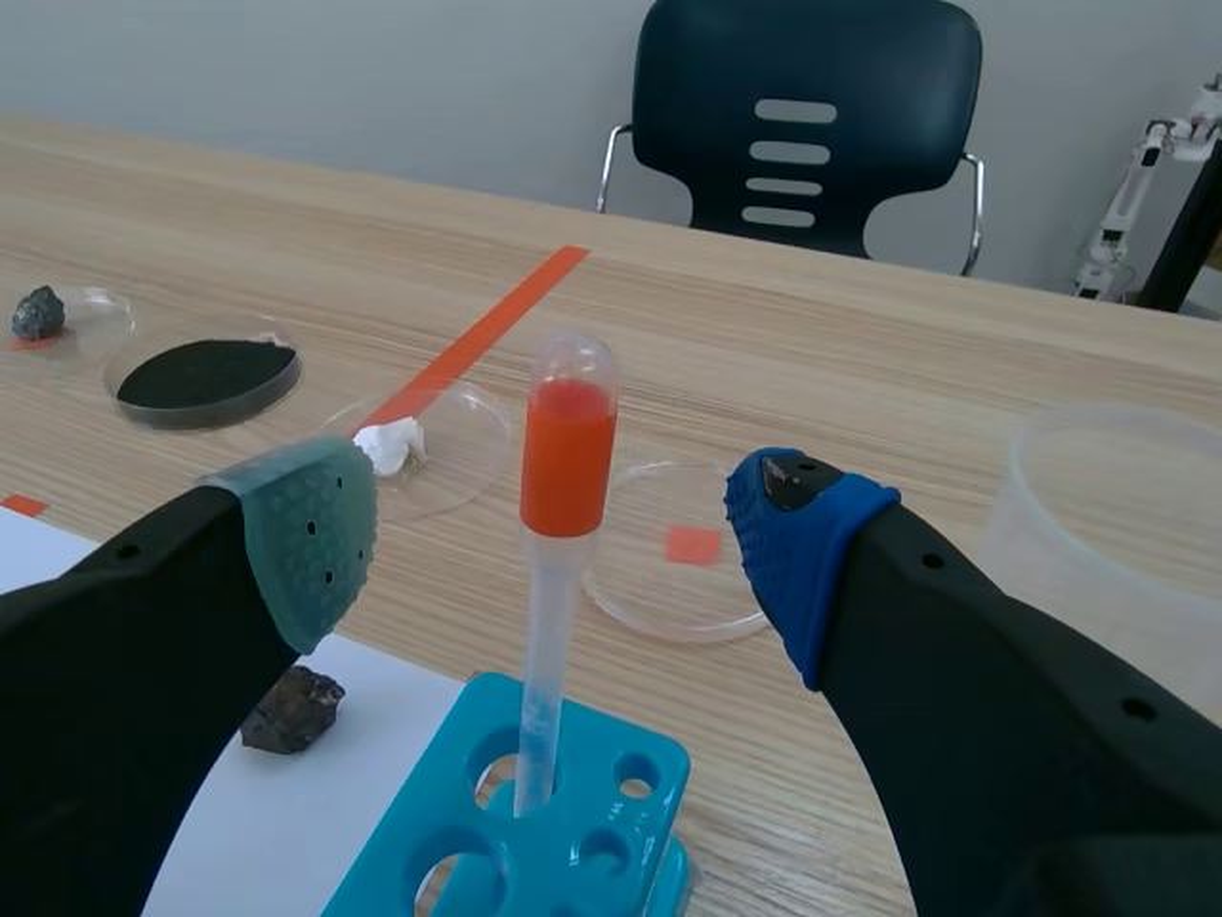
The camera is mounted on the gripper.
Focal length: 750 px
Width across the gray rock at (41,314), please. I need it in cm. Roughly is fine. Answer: approximately 3 centimetres
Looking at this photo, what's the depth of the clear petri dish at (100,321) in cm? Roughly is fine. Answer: approximately 41 centimetres
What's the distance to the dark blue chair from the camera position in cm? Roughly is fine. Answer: approximately 101 centimetres
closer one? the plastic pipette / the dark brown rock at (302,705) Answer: the plastic pipette
